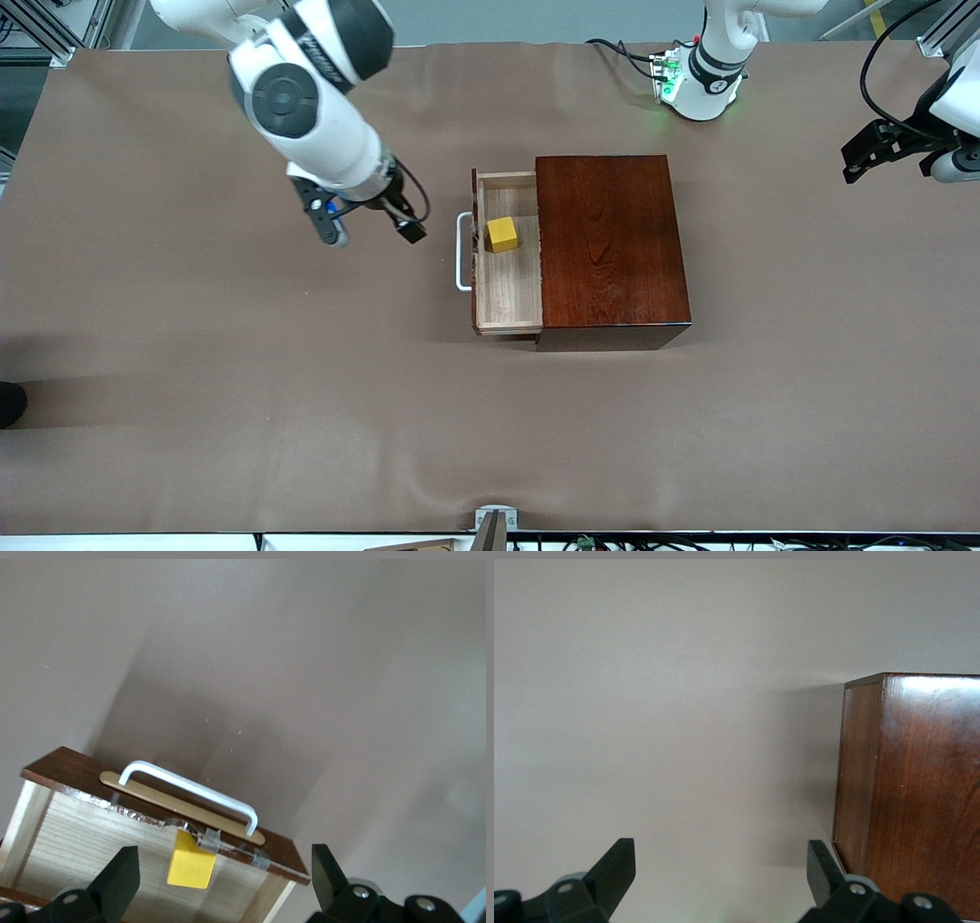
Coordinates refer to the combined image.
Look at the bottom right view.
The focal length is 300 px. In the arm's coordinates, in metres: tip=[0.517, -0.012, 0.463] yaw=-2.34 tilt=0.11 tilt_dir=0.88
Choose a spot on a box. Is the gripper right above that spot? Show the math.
Box: at (911, 787)
Spot straight below the gripper: (758, 751)
Error right in the image ~ 0.218 m
Error up in the image ~ -0.024 m
Image right, in the arm's axes = (cos(yaw), sin(yaw)) = (cos(-2.34), sin(-2.34)) = (-0.696, -0.718)
Image up, in the arm's axes = (-sin(yaw), cos(yaw)) = (0.718, -0.696)
Move = error right * image right + error up * image up = 0.218 * (-0.696, -0.718) + (-0.024) * (0.718, -0.696) = (-0.169, -0.140) m
New position = tip + move = (0.517, -0.012) + (-0.169, -0.140) = (0.348, -0.152) m
Length of the move = sqrt((-0.169)**2 + (-0.140)**2) = 0.219 m
Lined up (within 0.02 m)? 0.219 >= 0.02, so no
